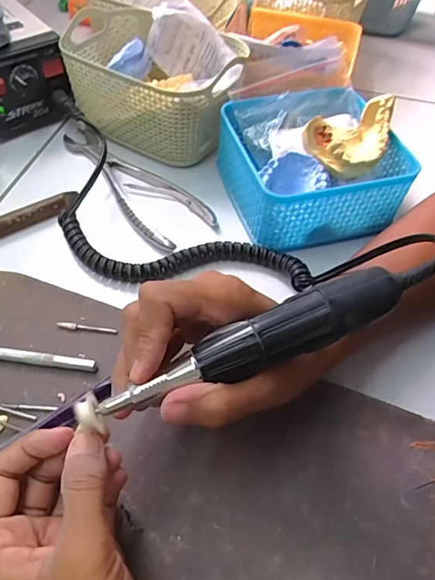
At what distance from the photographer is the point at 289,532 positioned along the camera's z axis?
25.5 cm

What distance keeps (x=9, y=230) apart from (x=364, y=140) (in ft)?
1.01

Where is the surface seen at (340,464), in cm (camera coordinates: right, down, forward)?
(7.3, 10.7, 28.2)

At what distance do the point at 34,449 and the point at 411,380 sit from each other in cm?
24.8

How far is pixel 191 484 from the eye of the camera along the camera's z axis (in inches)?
10.41

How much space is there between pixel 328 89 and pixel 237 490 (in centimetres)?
34.8

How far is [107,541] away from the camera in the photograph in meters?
0.18

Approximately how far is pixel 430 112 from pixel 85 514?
1.846 ft

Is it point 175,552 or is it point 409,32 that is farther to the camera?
point 409,32

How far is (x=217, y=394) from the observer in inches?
8.52

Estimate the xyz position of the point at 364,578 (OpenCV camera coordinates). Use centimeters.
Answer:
(7.7, 15.3, 24.5)

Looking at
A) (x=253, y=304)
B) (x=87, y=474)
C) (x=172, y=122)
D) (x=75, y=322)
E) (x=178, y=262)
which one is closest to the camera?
(x=87, y=474)

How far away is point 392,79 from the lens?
1.891ft

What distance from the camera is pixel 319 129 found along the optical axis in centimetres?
38.0

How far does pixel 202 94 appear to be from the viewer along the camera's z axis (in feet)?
1.25

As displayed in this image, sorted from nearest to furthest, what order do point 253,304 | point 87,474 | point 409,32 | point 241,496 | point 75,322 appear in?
point 87,474, point 253,304, point 241,496, point 75,322, point 409,32

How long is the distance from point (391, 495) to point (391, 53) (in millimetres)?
572

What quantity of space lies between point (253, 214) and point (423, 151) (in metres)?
0.32

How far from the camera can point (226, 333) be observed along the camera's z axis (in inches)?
8.92

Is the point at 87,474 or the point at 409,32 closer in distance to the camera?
the point at 87,474

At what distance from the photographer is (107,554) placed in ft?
0.59

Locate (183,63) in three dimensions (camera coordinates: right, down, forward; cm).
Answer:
(-3.8, -23.6, 47.6)

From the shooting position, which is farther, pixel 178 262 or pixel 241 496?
pixel 178 262
